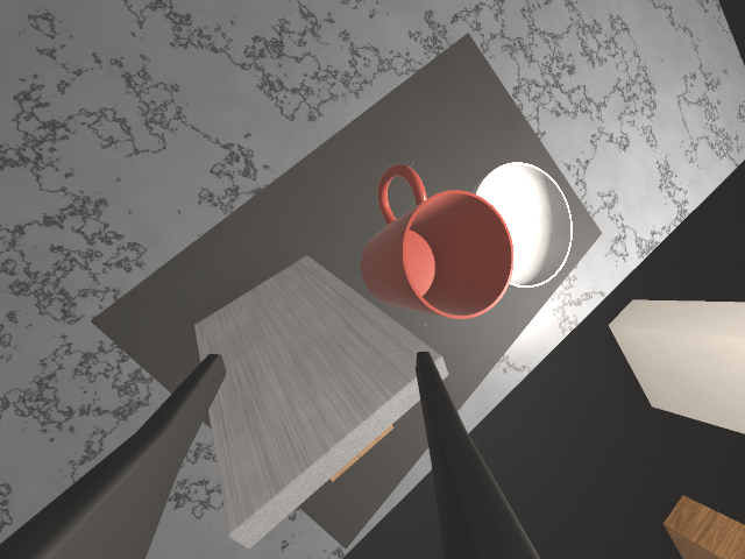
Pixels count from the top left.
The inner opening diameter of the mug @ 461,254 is 0.094 meters.
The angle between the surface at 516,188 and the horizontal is 41°.
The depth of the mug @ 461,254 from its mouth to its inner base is 0.116 meters.
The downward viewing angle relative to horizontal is 71°.
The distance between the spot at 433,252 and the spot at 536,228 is 0.157 meters.
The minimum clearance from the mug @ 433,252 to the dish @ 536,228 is 0.030 meters.
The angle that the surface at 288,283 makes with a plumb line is 25°.
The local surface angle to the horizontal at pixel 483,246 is 88°.
